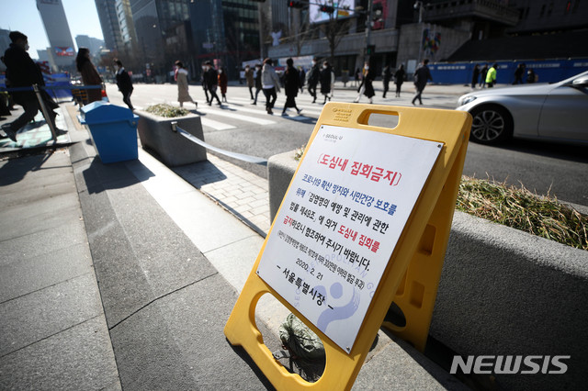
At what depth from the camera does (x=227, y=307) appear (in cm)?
212

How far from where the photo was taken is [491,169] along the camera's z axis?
5090 mm

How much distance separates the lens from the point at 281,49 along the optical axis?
2066 inches

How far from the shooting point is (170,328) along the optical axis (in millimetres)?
1958

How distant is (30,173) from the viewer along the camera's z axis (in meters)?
5.23

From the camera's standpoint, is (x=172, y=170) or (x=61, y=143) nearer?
(x=172, y=170)

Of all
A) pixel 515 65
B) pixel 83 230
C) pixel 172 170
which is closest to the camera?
pixel 83 230

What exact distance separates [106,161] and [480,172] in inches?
261

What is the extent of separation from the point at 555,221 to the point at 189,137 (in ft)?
15.9

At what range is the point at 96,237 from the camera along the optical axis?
3027mm

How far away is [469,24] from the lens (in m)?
40.2

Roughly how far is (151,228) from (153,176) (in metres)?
1.81

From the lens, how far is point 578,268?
1.21m

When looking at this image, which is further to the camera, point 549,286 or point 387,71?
point 387,71

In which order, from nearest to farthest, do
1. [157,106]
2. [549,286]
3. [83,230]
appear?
[549,286]
[83,230]
[157,106]

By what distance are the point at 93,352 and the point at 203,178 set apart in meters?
3.51

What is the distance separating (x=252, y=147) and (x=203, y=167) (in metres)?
1.58

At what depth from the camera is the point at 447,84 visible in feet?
85.8

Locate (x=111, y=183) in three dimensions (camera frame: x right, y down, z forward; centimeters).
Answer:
(-278, -19, 439)

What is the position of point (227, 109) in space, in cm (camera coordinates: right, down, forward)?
(-308, -397, 1333)

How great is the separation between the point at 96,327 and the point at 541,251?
8.85 ft

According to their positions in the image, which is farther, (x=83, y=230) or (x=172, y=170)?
(x=172, y=170)

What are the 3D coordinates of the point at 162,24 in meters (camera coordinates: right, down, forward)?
(-35.39, -46.00, 77.38)
